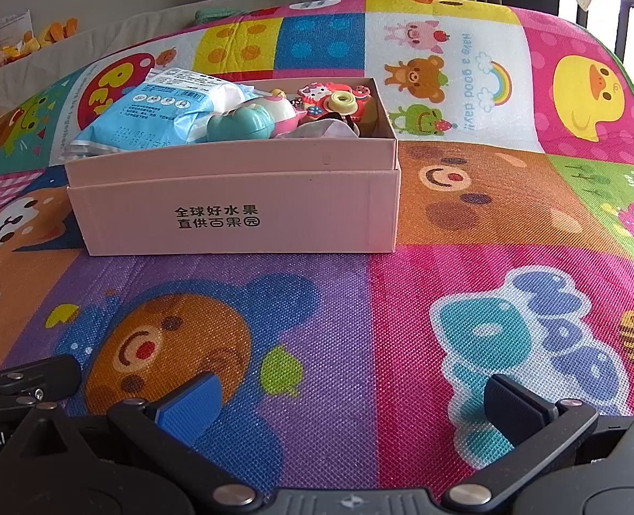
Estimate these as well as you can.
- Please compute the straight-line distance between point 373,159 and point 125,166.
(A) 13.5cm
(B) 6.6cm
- A
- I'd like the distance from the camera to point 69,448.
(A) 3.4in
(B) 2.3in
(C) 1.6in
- B
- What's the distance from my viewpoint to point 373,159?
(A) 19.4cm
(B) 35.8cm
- A
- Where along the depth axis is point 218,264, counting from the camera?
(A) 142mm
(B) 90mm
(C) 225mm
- C
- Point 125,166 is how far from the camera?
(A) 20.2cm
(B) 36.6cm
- A
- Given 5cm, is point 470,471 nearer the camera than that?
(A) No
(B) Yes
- A
